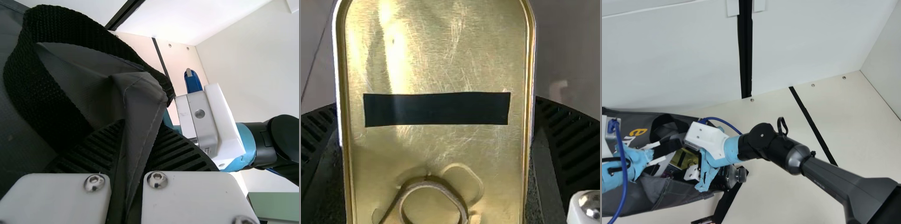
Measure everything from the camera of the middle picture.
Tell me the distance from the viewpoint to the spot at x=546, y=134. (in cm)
It's about 9.4 cm away.

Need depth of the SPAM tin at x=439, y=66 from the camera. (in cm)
That's 9.2 cm.

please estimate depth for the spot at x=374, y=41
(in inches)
I'd estimate 3.5 in.

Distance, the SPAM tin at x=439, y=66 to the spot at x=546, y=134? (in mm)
They're about 35 mm apart.

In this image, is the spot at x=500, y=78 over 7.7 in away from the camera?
nope

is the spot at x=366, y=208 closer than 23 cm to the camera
yep

